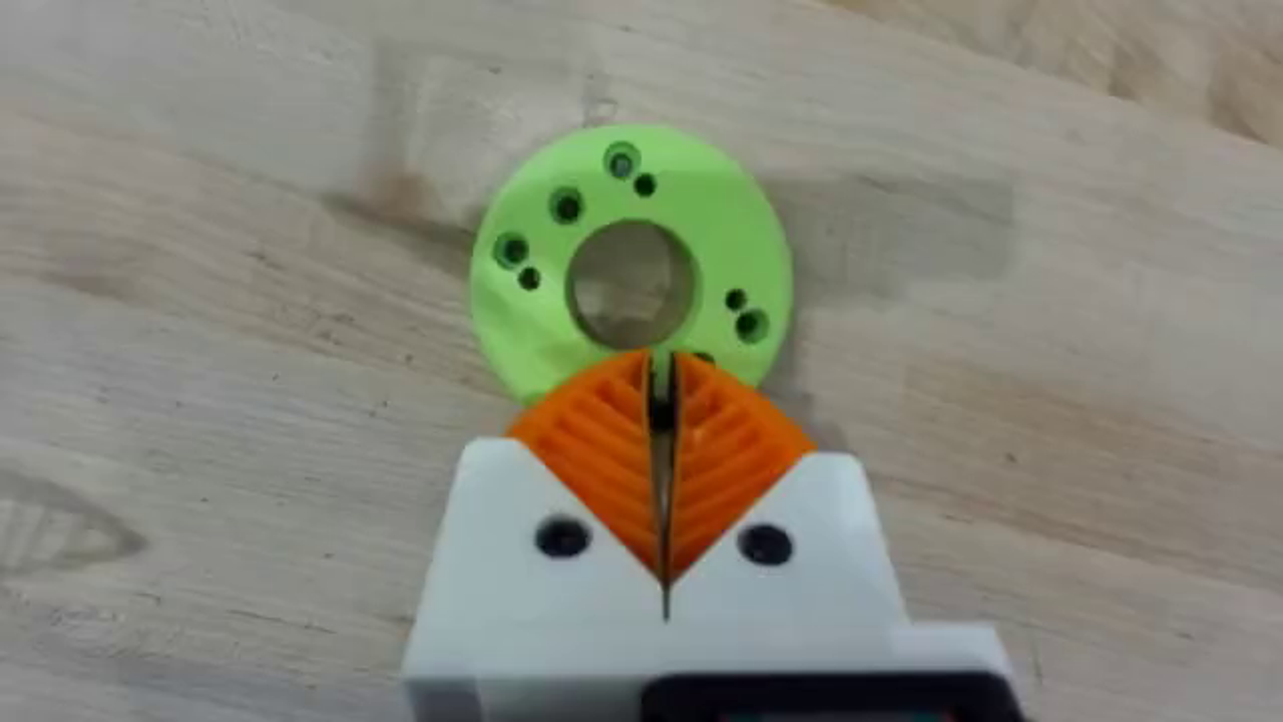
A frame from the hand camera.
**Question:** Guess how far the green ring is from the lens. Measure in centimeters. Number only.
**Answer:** 19.5

